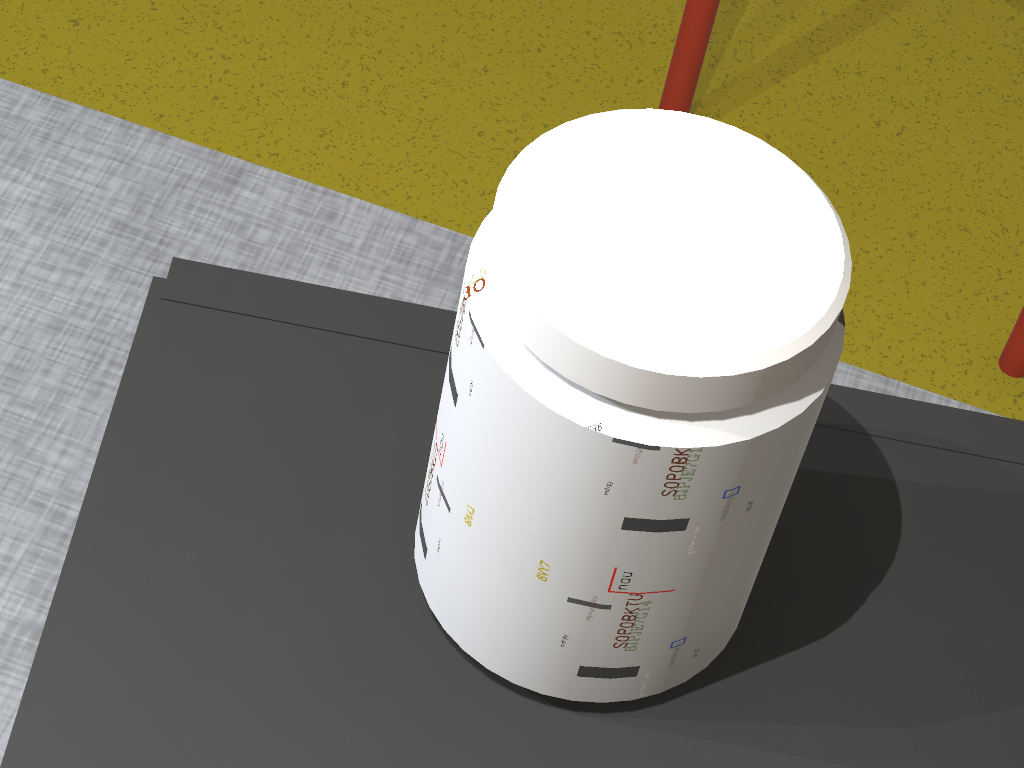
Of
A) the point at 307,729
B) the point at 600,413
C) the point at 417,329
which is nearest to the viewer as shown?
the point at 600,413

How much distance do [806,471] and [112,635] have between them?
0.179 m

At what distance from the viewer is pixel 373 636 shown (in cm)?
54.9

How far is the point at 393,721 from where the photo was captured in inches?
21.06

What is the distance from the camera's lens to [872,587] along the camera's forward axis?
0.578 metres

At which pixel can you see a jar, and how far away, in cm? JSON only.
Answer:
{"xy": [627, 400], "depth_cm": 46.3}

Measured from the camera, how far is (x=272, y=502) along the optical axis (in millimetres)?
569

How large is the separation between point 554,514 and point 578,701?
0.236 feet

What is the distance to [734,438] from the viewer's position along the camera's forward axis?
0.470 metres

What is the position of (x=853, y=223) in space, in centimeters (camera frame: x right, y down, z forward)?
(30.6, -14.4, 213.5)

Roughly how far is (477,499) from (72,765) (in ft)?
0.348

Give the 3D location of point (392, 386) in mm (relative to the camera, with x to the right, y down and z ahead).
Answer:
(-30, 1, 597)

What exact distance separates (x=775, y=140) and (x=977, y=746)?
1671 mm

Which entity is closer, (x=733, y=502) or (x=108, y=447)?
(x=733, y=502)

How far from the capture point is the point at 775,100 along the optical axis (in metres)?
2.225

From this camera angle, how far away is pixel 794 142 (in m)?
2.192

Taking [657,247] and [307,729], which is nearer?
[657,247]

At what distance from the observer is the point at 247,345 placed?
599mm
